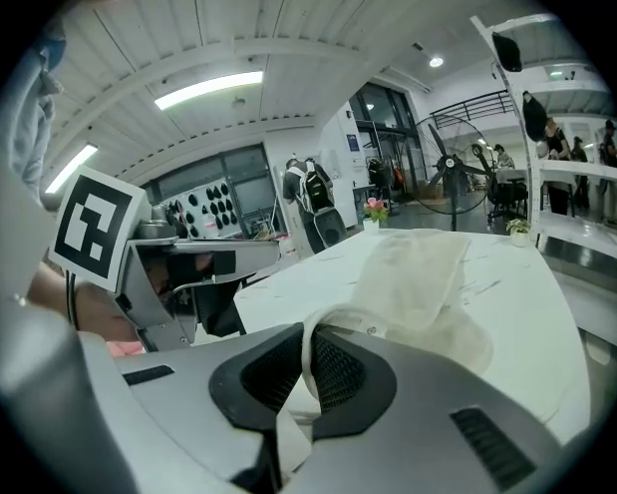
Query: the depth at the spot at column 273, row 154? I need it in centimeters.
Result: 278.6
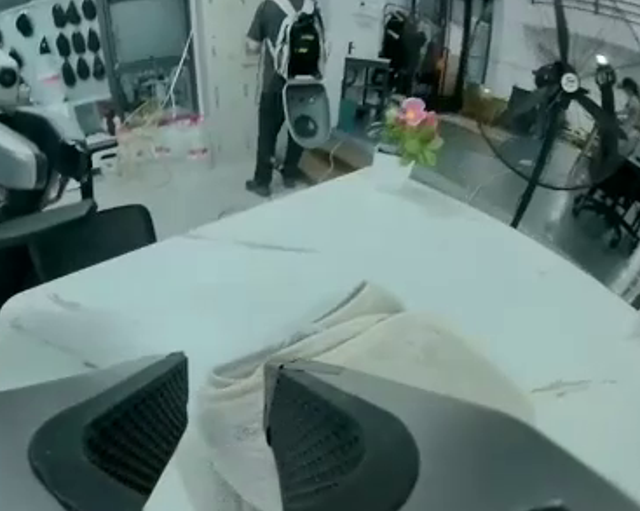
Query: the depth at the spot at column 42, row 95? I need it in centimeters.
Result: 115.3
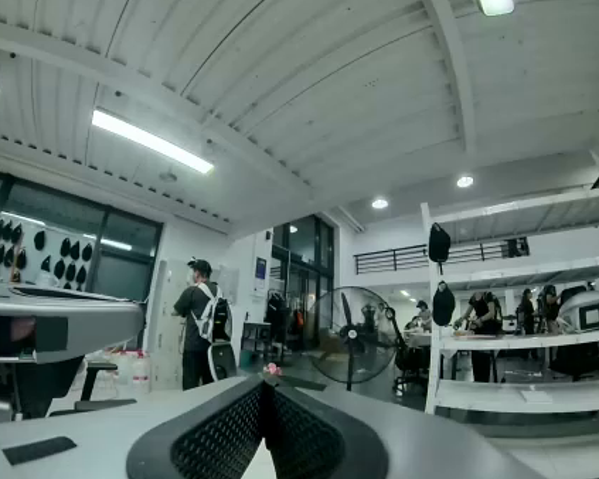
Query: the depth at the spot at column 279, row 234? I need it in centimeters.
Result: 571.1
